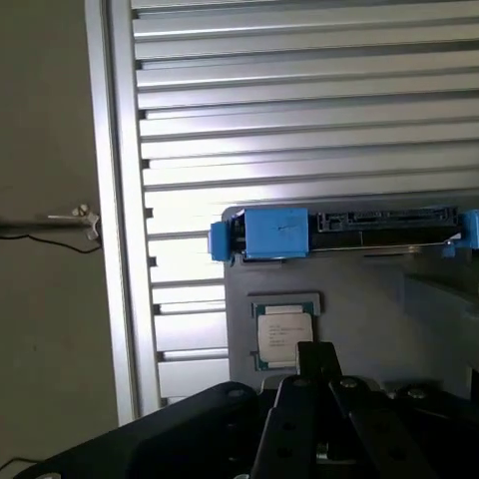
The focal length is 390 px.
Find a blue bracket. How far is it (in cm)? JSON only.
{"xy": [476, 220], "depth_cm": 15.8}
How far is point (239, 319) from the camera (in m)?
0.318
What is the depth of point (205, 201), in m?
0.321
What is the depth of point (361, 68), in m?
0.317
